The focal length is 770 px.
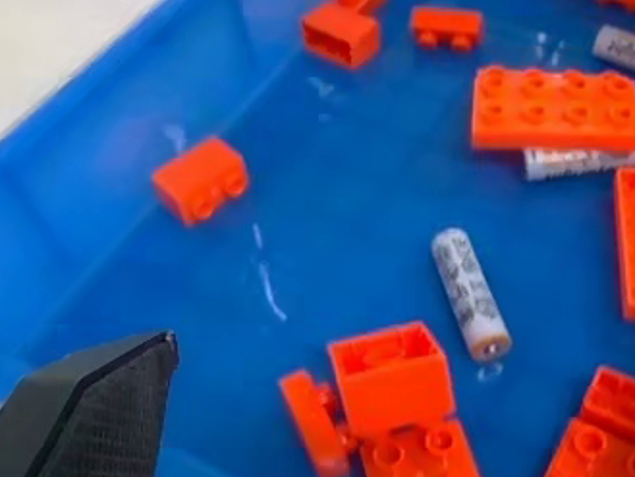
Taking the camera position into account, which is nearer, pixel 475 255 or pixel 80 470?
pixel 80 470

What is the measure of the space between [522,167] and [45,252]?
0.570ft

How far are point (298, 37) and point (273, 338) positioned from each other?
153mm

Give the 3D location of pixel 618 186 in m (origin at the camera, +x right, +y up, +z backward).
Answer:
(0.103, 0.018, -0.256)

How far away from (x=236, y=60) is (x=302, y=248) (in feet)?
0.292

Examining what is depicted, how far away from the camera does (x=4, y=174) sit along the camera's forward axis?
236mm

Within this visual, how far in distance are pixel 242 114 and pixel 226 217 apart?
56 mm

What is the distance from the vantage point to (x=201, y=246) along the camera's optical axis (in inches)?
10.98

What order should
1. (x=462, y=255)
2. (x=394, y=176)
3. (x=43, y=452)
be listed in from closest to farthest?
(x=43, y=452) → (x=462, y=255) → (x=394, y=176)

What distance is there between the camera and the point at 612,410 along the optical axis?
8.16 inches

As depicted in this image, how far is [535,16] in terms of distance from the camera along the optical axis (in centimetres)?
34.4

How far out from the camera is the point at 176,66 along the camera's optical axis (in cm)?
28.7

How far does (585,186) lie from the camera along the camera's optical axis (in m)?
0.276

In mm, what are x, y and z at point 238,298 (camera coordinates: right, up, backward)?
(-27, -21, -262)

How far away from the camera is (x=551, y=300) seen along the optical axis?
0.245 m

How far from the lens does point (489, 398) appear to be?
8.92 inches

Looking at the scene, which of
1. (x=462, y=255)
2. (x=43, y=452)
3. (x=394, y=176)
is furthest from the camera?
(x=394, y=176)

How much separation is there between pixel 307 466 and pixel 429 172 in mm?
126

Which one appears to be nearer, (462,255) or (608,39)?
(462,255)

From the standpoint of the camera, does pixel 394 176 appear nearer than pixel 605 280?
No

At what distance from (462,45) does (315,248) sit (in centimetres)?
12.0

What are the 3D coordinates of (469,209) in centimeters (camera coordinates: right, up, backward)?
(5.6, 1.0, -27.7)

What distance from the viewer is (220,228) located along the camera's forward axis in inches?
11.17
